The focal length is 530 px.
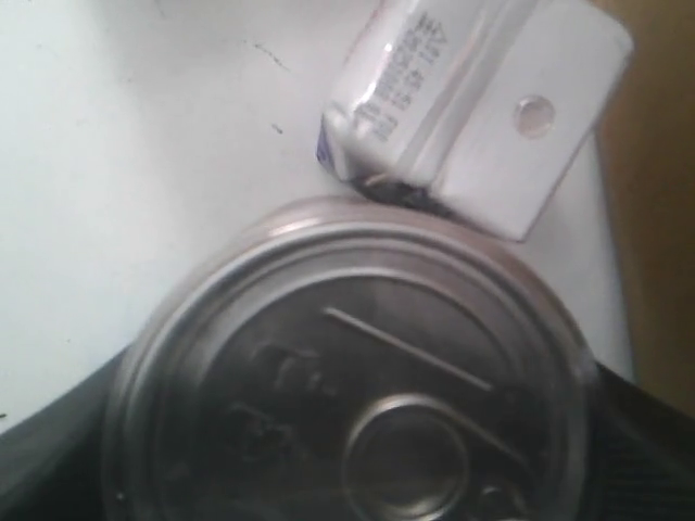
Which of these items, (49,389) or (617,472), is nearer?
(617,472)

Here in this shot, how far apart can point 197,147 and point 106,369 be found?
10.6cm

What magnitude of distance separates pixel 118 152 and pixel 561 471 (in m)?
0.16

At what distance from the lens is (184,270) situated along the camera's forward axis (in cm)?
18.9

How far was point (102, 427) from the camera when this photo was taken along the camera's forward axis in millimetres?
88

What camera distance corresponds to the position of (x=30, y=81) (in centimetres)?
18.3

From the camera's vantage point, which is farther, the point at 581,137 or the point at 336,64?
the point at 336,64

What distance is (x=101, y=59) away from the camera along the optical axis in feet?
0.61

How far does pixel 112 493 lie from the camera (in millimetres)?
87

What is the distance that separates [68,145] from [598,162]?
7.44 inches

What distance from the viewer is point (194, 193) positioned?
189 mm

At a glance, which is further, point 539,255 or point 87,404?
point 539,255

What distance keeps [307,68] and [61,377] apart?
0.14 m

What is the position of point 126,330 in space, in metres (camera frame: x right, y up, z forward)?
(-0.077, -0.033, 0.189)

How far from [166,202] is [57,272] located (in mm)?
44

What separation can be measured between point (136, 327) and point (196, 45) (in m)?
0.10

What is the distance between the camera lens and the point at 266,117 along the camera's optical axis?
0.625 ft

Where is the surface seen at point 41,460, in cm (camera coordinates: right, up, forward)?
(-4.0, -3.0, 7.2)

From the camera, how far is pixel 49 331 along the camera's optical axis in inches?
7.31

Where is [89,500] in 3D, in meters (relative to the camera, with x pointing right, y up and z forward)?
(-0.040, -0.042, 0.085)

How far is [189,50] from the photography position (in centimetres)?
18.7
